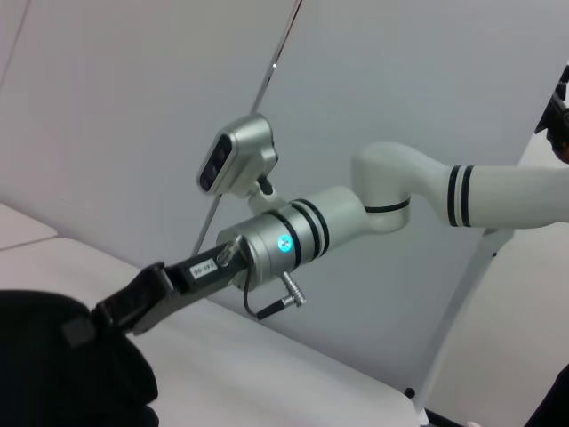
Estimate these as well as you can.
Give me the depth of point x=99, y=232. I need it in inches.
Around 32.4 in
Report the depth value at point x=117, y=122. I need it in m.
Around 0.799 m
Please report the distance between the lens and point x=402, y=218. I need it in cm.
Around 56.0 cm
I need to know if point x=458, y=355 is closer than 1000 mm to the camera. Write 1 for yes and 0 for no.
0
